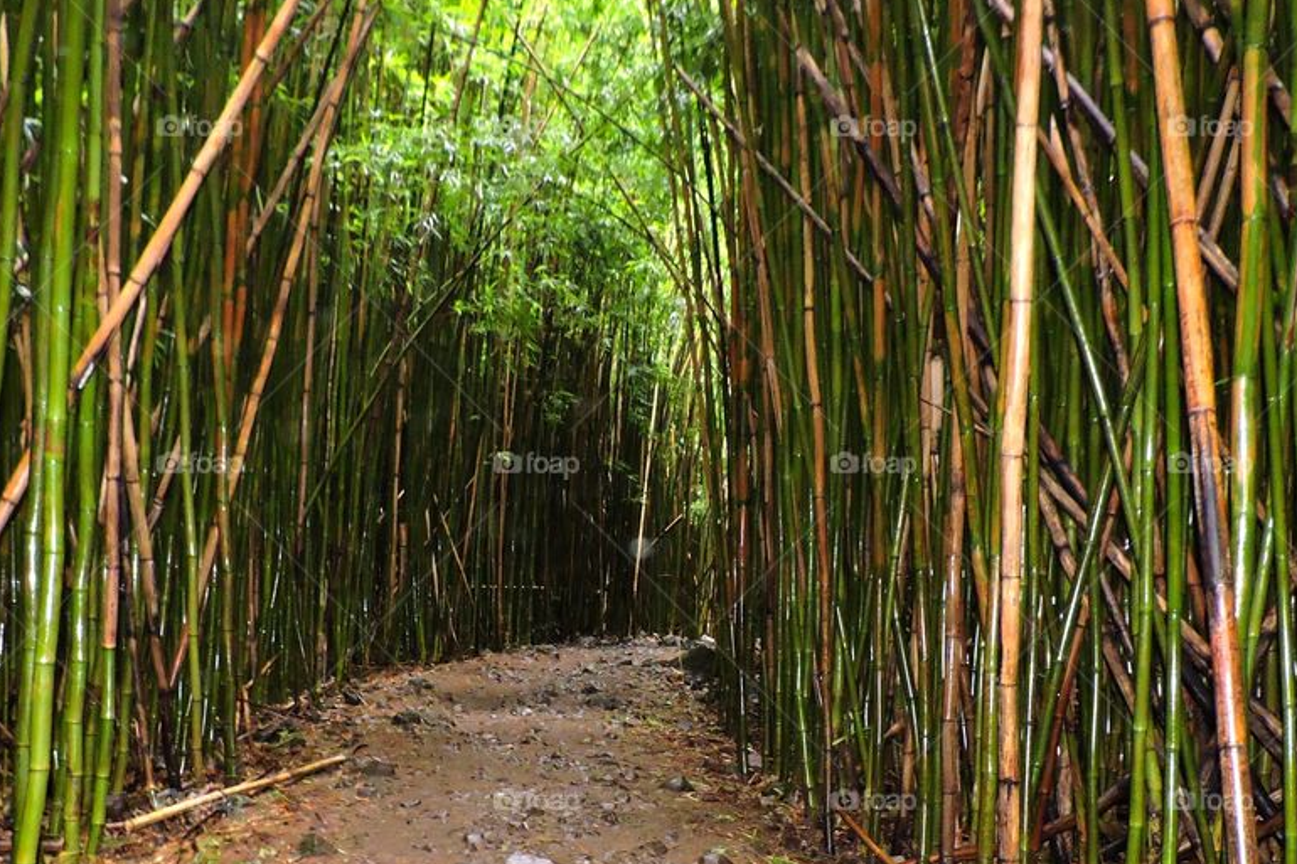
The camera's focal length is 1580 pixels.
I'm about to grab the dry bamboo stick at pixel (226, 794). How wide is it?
~0.04 meters

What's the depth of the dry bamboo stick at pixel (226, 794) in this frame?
~5.12 meters

